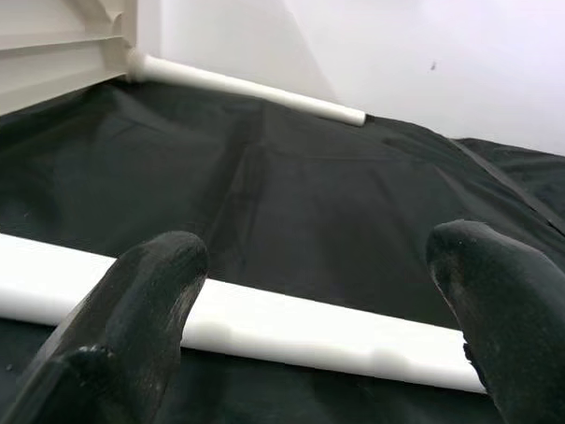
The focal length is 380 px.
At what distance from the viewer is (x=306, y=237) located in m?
0.25

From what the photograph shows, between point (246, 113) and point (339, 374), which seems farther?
point (246, 113)

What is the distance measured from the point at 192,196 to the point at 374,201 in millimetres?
151

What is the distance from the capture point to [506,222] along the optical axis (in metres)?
0.34

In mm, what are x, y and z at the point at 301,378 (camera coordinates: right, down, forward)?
(8, 69, 158)

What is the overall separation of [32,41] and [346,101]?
1.525 ft

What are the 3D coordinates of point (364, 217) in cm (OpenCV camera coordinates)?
(6.3, 0.4, 29.1)

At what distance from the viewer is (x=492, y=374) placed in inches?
2.95

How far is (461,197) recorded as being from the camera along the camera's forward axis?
0.37 metres

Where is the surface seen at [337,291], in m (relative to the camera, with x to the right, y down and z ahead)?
(0.030, 0.043, 0.207)

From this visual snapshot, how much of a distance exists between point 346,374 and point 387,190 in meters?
0.21

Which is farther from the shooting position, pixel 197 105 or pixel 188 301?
pixel 197 105

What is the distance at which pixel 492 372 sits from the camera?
0.07 meters

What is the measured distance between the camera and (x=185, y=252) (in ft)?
0.28

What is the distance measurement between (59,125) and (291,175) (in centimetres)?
22.3

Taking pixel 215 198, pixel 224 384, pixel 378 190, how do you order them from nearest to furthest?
pixel 224 384 < pixel 215 198 < pixel 378 190

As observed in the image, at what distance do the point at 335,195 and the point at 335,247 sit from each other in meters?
0.08

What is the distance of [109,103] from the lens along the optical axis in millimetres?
442

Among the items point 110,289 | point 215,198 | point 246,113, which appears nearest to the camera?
point 110,289

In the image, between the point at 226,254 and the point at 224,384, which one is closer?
the point at 224,384

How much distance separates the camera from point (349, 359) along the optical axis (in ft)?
0.54

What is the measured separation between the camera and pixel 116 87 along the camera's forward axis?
1.669 feet

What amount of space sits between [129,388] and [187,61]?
66.0 centimetres
